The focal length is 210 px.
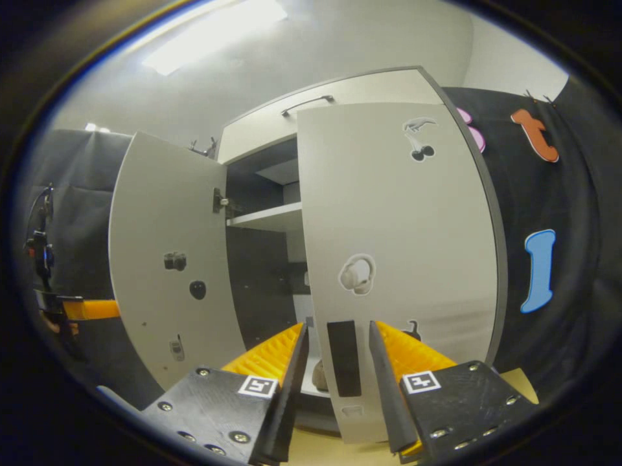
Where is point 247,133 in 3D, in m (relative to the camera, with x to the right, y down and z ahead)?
(-0.157, -0.264, 0.429)

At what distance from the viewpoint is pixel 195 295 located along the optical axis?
13.39 inches

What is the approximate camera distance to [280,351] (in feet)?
0.339

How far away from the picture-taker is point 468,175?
0.723 feet

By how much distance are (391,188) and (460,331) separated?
0.249 m

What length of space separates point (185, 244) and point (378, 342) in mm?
371

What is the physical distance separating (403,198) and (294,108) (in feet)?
1.085

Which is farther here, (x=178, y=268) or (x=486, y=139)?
(x=486, y=139)

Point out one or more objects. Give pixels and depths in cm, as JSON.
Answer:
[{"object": "shoe cabinet", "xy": [334, 91], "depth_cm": 34.8}]

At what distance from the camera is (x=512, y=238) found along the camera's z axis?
381mm

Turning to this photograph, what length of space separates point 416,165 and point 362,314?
0.240 m

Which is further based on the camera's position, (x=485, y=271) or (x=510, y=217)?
(x=510, y=217)

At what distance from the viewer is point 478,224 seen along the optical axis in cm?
21.2

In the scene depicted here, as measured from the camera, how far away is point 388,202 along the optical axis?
25.2cm

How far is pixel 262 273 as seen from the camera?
551 mm

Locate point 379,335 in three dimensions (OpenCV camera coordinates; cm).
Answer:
(4.3, 7.7, 11.7)

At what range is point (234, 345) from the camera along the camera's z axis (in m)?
0.389
